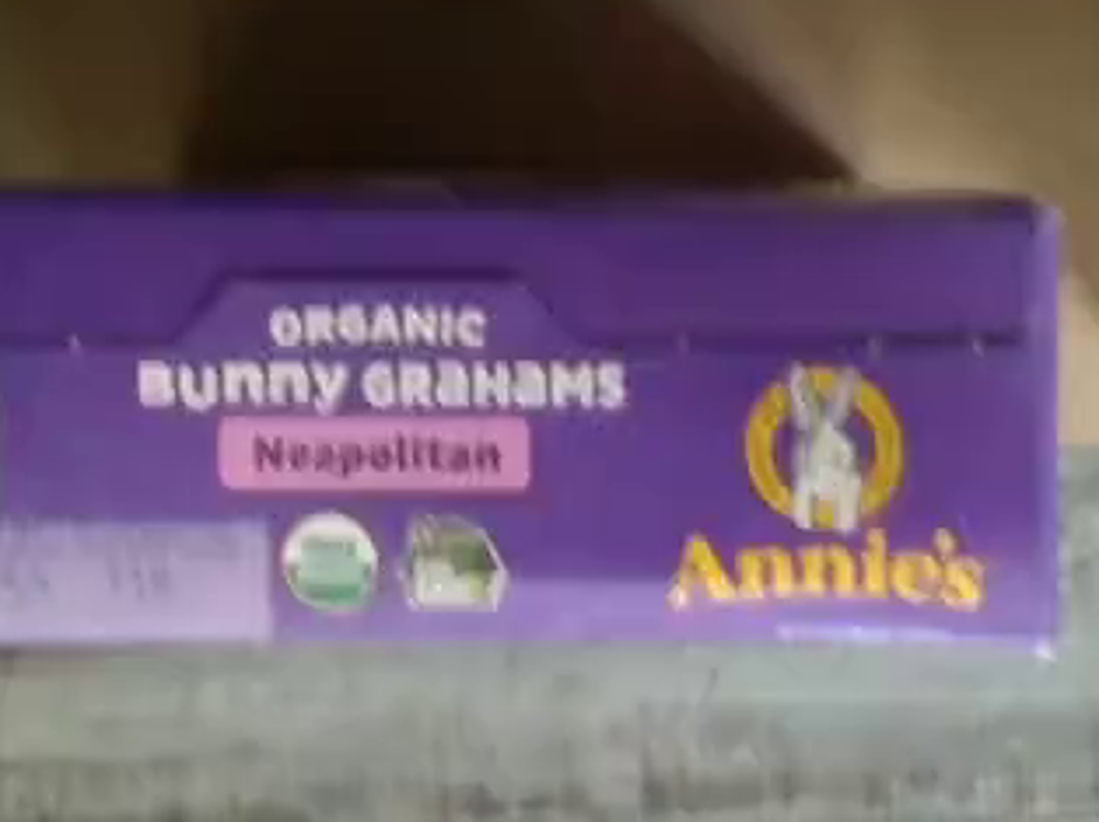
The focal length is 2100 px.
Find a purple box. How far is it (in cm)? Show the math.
Location: (36, 421)
Endpoints: (388, 637), (391, 203)
Apparent span = sqrt((391 - 388)**2 + (637 - 203)**2) = 434 px
Physical span ~ 4.4 cm
Distance from the camera = focal length * physical span / apparent span = 2100 * 4.4 / 434 = 21.3 cm
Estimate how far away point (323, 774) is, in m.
0.485
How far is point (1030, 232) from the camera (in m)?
0.212
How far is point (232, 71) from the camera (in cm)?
42.3
